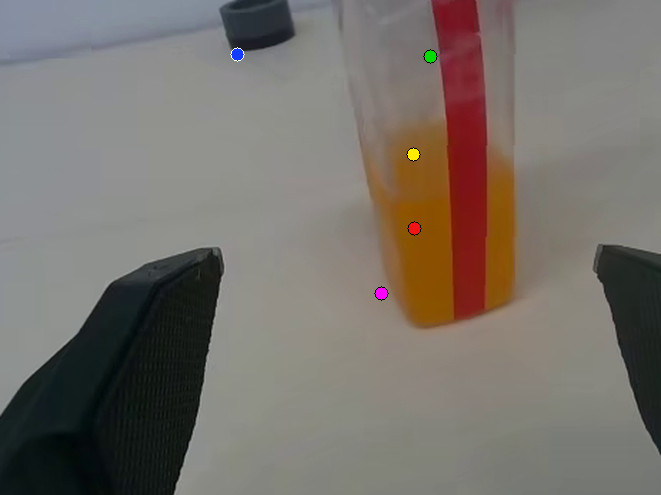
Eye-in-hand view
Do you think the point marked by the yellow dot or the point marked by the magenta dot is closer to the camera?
point marked by the yellow dot

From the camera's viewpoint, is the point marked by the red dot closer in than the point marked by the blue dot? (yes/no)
yes

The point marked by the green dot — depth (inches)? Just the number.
5.9

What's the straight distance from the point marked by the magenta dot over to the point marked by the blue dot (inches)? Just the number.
15.7

